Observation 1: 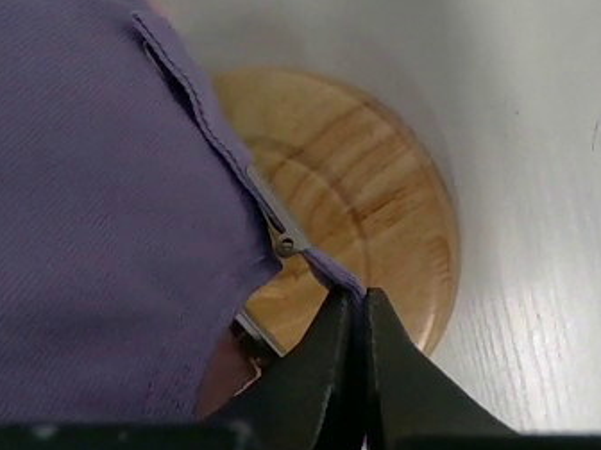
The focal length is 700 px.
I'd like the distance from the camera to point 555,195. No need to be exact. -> 261 mm.
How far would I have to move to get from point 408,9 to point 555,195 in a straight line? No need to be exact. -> They're about 93 mm apart.
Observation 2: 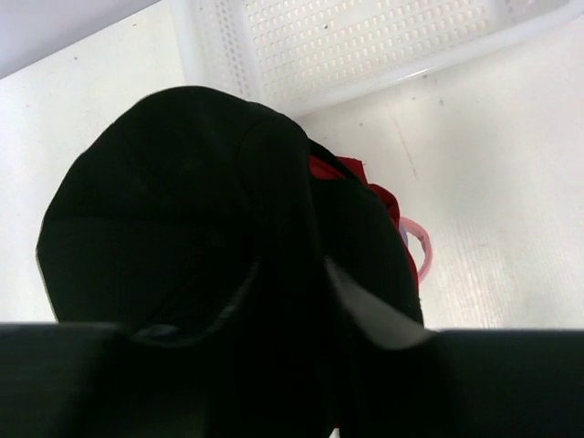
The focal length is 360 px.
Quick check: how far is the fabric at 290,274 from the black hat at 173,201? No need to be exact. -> Close to 60 mm.
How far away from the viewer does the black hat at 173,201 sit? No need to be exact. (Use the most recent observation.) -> Maybe 153 mm.
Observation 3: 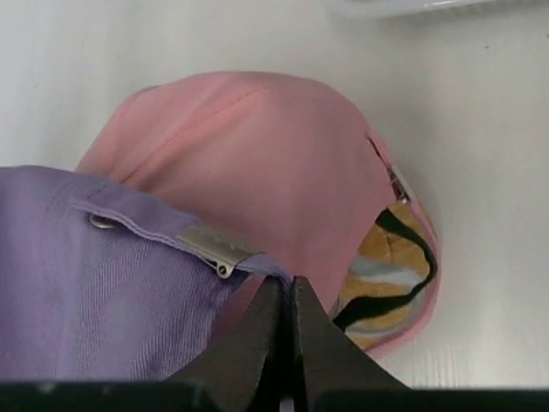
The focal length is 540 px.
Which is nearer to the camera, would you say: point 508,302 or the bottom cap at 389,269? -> The bottom cap at 389,269 is closer.
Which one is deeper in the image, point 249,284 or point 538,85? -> Point 538,85 is further.
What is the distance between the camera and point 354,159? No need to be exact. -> That's 241 mm.
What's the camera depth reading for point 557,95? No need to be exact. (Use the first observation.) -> 255 mm, roughly.
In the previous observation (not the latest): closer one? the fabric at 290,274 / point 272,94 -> The fabric at 290,274 is the nearer one.
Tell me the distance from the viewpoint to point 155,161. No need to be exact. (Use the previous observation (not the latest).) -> I'd estimate 155 mm.
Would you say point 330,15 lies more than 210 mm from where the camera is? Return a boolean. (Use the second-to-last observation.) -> True
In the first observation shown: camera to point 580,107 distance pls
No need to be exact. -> Around 253 mm.
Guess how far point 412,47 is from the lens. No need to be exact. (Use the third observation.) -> Depth: 445 mm.
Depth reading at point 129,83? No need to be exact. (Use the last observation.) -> Close to 570 mm.
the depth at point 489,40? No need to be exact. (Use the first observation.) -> Roughly 262 mm.
